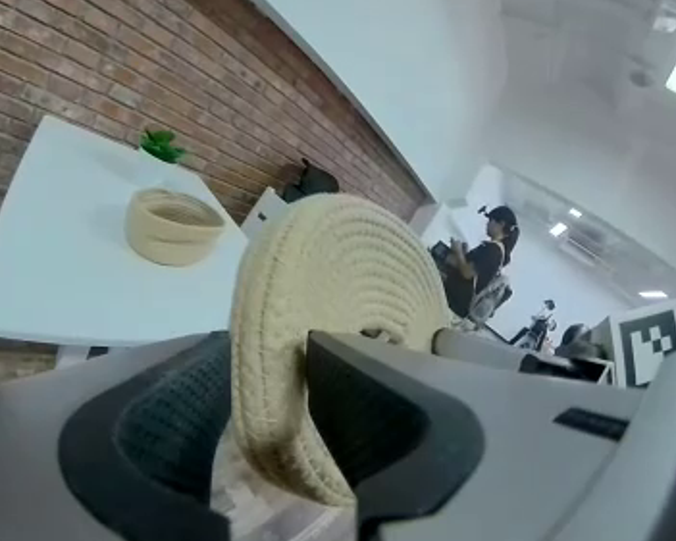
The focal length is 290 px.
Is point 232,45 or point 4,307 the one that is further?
point 232,45

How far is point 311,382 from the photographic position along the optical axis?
122mm

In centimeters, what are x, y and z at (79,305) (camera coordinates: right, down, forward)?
(-30.8, 6.4, 27.9)

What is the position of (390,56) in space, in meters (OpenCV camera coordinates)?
(0.315, -1.035, 1.219)

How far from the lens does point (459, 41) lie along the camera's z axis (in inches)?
61.58

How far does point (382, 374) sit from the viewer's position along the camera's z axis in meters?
0.090

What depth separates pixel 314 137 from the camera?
140.0cm

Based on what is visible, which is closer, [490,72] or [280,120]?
[280,120]

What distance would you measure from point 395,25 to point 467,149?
1.882m

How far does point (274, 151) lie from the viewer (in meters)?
1.265

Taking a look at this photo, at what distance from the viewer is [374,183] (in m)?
2.116

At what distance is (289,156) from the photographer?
1.362 meters

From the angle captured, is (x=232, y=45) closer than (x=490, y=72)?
Yes

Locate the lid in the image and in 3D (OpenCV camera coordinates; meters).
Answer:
(322,289), at (-0.007, 0.009, 0.136)

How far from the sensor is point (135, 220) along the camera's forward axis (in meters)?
0.408

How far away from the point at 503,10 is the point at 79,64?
2967 millimetres

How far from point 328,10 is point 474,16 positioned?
4.816 feet

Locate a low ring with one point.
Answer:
[176,226]

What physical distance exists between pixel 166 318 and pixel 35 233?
235mm
